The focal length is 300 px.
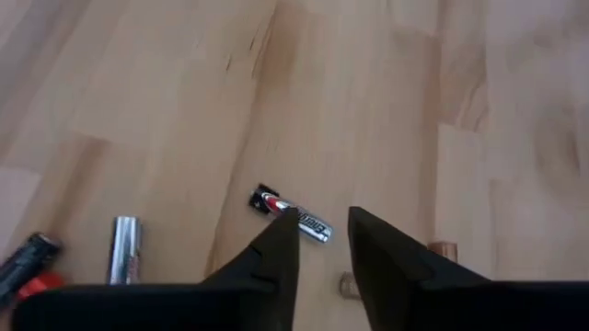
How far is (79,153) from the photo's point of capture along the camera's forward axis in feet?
0.52

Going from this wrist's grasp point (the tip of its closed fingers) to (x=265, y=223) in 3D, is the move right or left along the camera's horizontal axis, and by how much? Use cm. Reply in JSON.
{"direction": "left", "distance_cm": 2.8}

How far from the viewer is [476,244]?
0.20m

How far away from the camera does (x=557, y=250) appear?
221 mm

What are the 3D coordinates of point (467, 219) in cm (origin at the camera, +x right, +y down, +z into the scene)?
(12.1, 3.6, 20.9)

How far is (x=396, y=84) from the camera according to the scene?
22.6 cm

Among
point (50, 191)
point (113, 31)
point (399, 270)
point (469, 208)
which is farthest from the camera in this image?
point (469, 208)

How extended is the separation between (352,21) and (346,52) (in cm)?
3.1

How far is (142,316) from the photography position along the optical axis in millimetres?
36

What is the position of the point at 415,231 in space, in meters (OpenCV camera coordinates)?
(0.078, 0.041, 0.196)

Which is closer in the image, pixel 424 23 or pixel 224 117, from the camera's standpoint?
pixel 224 117

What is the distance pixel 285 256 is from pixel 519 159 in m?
0.25

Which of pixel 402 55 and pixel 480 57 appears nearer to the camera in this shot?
pixel 402 55

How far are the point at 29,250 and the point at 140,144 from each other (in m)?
0.07

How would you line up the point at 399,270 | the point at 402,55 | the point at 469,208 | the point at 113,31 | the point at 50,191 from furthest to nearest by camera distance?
the point at 402,55
the point at 469,208
the point at 113,31
the point at 50,191
the point at 399,270

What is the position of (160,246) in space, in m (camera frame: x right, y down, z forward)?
(-0.071, 0.041, 0.156)

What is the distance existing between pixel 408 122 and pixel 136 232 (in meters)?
0.19

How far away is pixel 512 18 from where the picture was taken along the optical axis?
0.938ft

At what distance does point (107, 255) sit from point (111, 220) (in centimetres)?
1.8

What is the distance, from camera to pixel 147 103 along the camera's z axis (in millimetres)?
175

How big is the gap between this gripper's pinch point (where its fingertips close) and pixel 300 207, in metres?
0.07

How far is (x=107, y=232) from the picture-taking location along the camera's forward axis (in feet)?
0.50

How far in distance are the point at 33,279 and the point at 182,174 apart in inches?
3.11

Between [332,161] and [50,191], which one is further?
[332,161]

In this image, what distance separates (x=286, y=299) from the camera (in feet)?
0.23

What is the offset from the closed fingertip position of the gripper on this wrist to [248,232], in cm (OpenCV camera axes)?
(-3.8, 1.7, 6.0)

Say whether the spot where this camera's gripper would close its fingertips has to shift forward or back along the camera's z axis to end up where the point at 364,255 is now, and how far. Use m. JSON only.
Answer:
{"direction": "back", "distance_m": 0.026}
